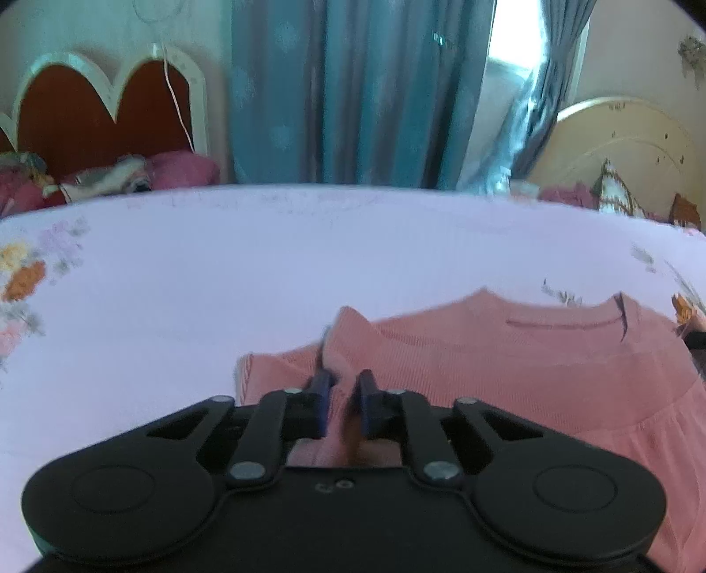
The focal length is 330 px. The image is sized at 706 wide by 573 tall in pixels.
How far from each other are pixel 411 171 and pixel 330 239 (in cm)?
97.1

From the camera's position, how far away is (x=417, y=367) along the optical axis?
17.0 centimetres

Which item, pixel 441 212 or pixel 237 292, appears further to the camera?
pixel 441 212

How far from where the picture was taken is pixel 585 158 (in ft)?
3.578

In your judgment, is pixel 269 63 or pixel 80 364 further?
pixel 269 63

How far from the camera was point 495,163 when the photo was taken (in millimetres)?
1117

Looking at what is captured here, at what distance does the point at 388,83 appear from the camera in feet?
3.003

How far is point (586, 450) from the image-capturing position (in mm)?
55

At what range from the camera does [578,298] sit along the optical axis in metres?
0.245

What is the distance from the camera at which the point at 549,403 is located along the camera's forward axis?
150mm

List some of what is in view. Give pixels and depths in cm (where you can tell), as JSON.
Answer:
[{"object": "lilac floral bedsheet", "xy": [265, 273], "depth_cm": 23.4}, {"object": "red scalloped headboard", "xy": [88, 110]}, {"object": "cream headboard", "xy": [618, 141]}]

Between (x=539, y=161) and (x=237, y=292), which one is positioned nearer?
(x=237, y=292)

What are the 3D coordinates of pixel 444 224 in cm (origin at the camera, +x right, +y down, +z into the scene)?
(9.9, -7.3, 31.1)

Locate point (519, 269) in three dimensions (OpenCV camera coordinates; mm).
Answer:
(158, -26, 268)

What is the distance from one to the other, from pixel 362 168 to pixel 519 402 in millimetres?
1112

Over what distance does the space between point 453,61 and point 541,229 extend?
879 millimetres

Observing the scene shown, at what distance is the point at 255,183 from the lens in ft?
3.610

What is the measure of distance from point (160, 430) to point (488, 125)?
4.505 ft
